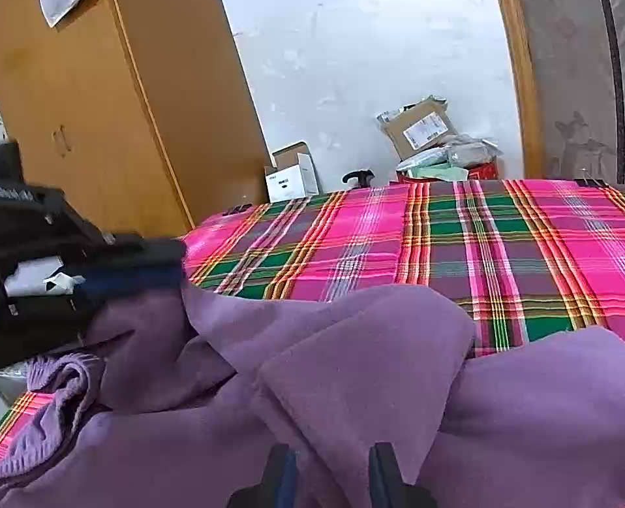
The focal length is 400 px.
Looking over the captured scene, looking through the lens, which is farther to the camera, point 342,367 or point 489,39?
point 489,39

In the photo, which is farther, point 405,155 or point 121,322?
point 405,155

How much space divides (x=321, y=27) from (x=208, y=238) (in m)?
1.03

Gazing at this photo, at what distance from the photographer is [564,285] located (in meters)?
0.29

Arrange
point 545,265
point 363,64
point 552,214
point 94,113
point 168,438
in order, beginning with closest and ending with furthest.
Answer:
point 168,438
point 545,265
point 552,214
point 94,113
point 363,64

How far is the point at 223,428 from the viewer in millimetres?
216

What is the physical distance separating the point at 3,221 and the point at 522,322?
32.6 centimetres

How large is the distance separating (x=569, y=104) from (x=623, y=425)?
1.58 m

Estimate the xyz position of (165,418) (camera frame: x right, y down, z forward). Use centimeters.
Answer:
(-10.1, 10.6, 24.0)

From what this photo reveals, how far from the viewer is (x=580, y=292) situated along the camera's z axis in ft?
0.91

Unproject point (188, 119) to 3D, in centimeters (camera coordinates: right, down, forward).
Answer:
(-38.2, -43.7, 117.2)

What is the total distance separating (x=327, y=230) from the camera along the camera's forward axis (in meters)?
0.53

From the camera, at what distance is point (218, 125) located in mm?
1303

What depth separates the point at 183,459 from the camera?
209 mm

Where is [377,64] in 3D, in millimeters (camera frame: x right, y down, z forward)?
(210, -672, 1284)

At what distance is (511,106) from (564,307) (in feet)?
3.78

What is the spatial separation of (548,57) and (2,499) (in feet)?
5.94

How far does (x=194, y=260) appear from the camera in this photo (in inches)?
22.45

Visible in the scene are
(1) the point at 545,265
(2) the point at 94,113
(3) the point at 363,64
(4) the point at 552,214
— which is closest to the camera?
(1) the point at 545,265

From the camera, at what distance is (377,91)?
52.40 inches

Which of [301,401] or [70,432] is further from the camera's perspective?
[70,432]

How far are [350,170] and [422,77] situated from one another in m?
0.45

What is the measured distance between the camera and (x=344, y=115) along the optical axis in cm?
141.8
